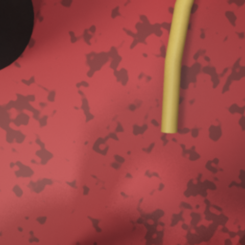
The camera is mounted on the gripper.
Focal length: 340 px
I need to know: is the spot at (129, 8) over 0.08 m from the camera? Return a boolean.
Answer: true
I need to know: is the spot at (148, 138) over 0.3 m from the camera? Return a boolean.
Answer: false
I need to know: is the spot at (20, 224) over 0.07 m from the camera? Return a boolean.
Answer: true
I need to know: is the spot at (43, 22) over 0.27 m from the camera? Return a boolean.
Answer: false
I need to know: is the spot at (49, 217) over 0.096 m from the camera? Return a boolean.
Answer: true
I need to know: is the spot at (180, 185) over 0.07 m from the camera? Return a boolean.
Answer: true
